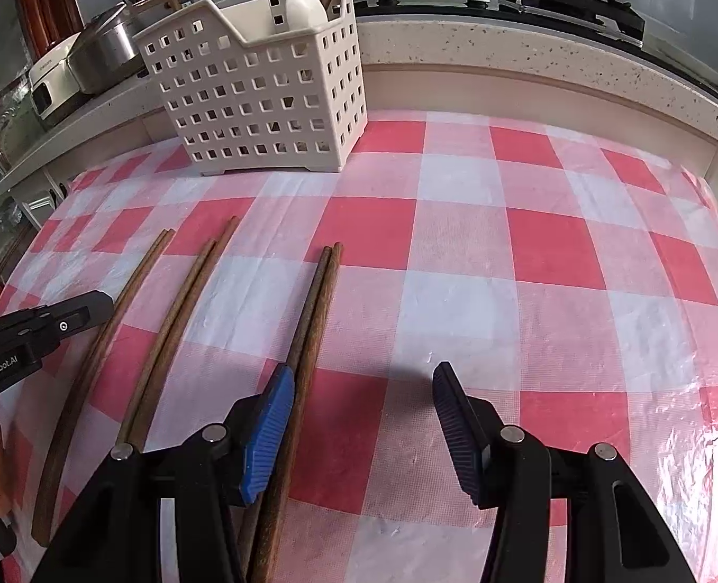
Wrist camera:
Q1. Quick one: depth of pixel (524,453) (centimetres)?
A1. 6.7 centimetres

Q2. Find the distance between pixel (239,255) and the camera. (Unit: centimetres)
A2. 18.7 centimetres

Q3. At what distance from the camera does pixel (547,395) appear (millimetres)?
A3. 115 millimetres

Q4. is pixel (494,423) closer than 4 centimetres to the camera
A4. no

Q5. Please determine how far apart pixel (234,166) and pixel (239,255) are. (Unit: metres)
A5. 0.103 metres

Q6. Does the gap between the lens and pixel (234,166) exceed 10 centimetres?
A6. yes

